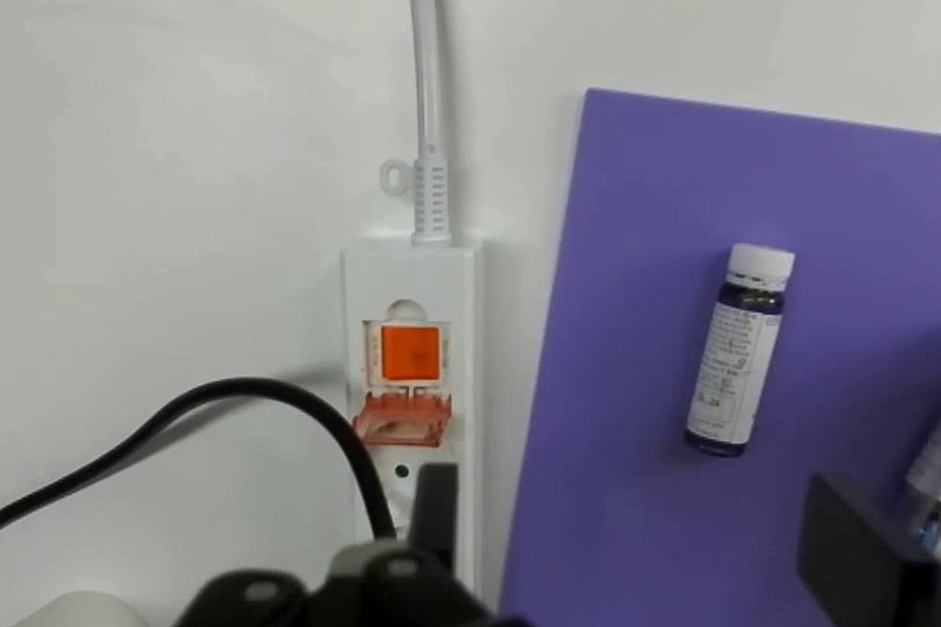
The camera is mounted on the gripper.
**Actual length of the loose bottle at <734, 365>, please. Answer in centimetres. Leave out the unit.**
7.8

**how far is it the orange switch at <410, 351> to the loose bottle at <734, 365>
Answer in centimetres. Leave out the unit.**
11.9

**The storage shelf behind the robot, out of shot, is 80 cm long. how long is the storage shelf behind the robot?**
The storage shelf is 80 cm long.

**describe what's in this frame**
A white power strip with an orange switch and a black cable sits on a white surface beside a purple mat with a small labelled bottle on it, with dark gripper parts at the bottom edge.

**Could you tell me the width of the loose bottle at <734, 365> in centimetres? Leave out the unit.**
2.4

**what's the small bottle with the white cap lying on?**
It's lying on a flat purple board or mat.

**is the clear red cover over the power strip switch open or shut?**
It's flipped open.

